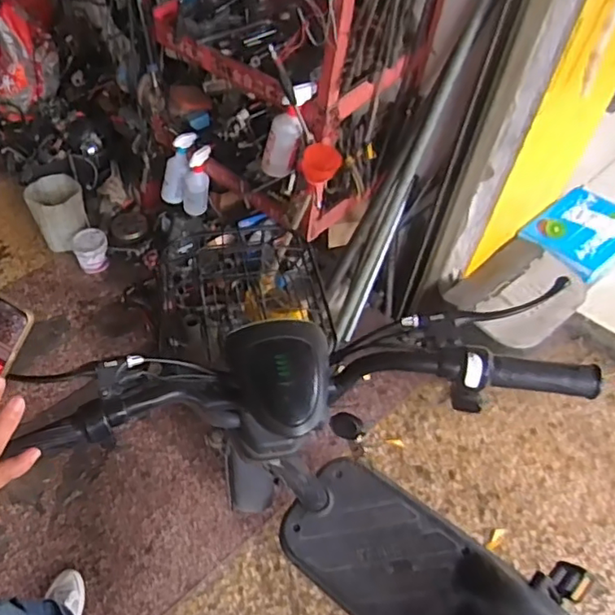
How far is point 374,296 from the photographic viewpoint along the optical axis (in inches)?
68.93

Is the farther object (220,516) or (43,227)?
(43,227)

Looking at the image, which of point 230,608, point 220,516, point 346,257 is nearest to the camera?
point 230,608

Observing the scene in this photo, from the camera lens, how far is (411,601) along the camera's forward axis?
3.578 feet

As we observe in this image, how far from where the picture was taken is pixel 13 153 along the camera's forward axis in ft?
6.192

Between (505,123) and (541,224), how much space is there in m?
0.485

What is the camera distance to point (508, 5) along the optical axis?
117.7 cm

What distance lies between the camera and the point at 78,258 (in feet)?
5.671

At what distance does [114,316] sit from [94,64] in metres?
1.314

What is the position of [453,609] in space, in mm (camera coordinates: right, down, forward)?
(235, 524, 1066)

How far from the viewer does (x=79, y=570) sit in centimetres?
122.8

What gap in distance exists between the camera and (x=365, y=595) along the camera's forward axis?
1108mm

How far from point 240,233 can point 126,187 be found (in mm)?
515

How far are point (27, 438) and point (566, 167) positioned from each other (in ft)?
5.220

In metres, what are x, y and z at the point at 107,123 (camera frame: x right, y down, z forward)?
(-0.723, -0.657, 1.986)

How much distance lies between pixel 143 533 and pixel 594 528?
101.1 centimetres

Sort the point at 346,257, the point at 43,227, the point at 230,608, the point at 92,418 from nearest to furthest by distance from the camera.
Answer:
the point at 92,418, the point at 230,608, the point at 346,257, the point at 43,227

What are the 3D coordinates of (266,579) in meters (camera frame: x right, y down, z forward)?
(-0.104, 0.616, 1.299)

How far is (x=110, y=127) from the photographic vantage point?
1.974 m

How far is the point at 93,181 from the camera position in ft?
6.238

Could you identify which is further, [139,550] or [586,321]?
[586,321]

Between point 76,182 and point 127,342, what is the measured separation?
1.932 feet

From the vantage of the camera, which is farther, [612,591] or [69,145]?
[69,145]
